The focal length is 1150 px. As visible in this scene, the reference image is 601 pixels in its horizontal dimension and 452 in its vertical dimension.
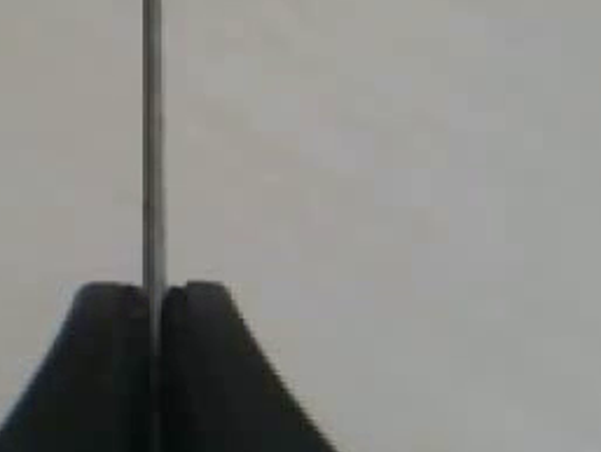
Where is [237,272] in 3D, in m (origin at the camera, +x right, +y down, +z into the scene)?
(-0.016, 0.012, 0.297)

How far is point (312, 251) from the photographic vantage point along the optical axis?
0.991 feet

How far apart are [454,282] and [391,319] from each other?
20 mm

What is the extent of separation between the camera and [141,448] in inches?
4.01

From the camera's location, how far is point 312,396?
11.74 inches

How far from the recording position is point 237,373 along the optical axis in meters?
0.10

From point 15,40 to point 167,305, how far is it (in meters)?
0.20

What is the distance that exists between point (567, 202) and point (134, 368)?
237 millimetres

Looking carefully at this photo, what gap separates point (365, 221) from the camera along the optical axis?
30.6 centimetres

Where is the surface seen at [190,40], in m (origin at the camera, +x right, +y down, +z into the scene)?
(-0.028, -0.048, 0.301)

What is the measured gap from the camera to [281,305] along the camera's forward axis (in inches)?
11.76

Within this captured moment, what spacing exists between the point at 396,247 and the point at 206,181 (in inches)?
2.03

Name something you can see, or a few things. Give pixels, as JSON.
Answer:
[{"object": "metal skewer", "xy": [150, 71]}]

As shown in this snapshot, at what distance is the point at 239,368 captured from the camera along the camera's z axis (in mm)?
99

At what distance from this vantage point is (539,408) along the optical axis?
31.1 centimetres
